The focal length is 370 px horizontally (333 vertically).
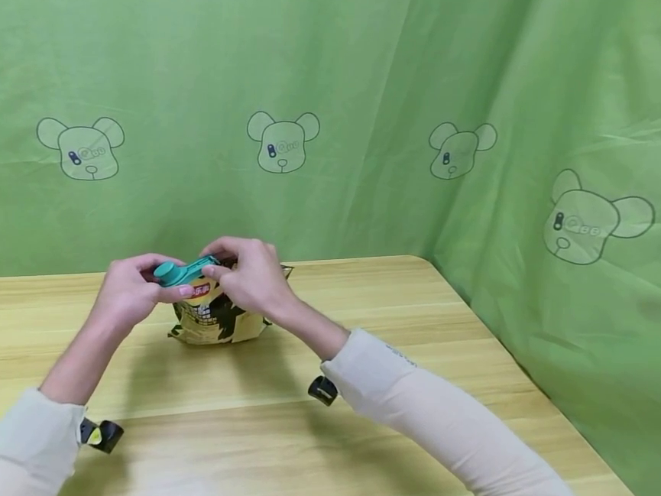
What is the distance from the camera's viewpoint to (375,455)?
19.09 inches

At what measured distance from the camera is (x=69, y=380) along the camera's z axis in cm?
30.1

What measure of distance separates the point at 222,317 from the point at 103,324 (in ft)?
0.608

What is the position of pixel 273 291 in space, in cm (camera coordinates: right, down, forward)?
(-5.7, 4.9, 37.4)

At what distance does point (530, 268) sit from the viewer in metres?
0.632

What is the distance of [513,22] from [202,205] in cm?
56.4

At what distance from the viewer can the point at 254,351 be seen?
577 mm

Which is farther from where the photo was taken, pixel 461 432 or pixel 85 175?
pixel 85 175

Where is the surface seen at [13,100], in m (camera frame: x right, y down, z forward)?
(-0.426, -0.225, 0.417)

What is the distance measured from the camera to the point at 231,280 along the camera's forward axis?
15.20 inches

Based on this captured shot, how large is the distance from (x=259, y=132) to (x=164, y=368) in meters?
0.433

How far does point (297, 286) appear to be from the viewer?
0.722 metres

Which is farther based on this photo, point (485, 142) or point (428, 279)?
point (428, 279)

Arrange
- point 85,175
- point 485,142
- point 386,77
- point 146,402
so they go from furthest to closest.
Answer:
point 485,142 > point 386,77 > point 85,175 > point 146,402

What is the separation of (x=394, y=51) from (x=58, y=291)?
691mm

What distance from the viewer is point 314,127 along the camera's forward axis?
613 millimetres

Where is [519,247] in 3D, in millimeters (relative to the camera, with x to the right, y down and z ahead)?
(288, -3, 662)

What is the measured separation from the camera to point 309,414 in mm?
511

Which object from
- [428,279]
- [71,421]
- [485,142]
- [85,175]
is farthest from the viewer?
[428,279]

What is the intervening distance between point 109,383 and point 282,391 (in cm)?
24.9

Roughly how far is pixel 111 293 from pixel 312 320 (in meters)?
0.214

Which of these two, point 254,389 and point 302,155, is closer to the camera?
point 254,389

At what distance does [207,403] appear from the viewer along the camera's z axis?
48.9cm
